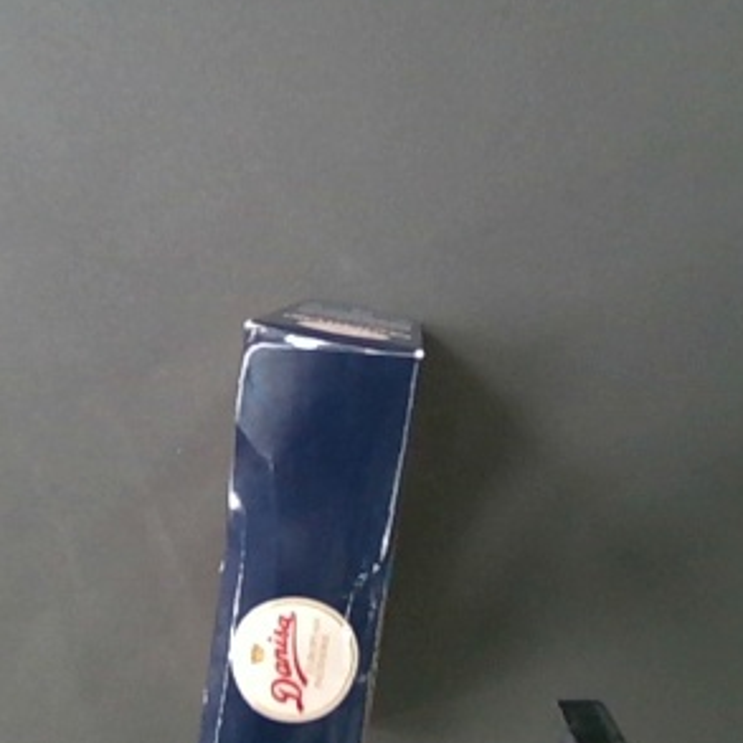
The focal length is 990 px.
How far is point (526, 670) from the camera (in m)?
0.361
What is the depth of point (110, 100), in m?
0.346
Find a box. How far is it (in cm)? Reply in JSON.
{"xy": [330, 374], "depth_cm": 22.8}
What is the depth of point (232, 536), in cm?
23.6
